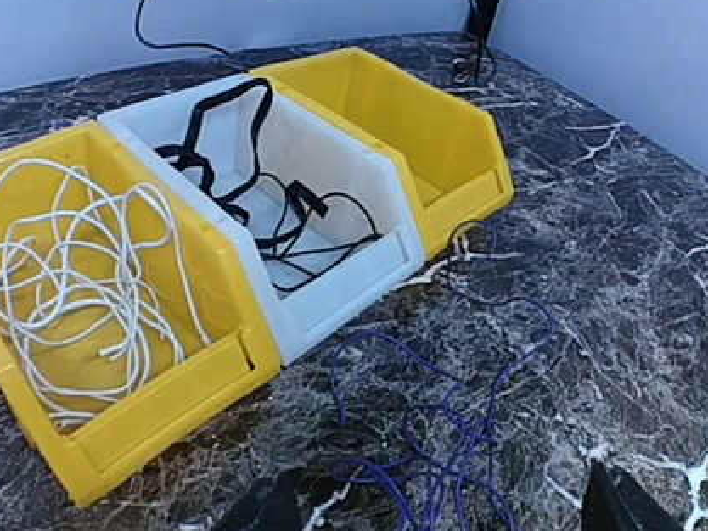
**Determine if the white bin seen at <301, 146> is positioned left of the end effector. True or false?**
true

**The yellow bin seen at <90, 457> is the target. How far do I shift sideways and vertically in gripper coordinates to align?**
Shift 136 mm left and 83 mm down.

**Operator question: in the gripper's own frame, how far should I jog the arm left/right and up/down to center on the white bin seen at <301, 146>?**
Shift 87 mm left and 34 mm down.

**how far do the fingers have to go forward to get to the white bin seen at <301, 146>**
289 mm more.

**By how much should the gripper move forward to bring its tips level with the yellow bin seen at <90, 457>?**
66 mm in the pointing direction.

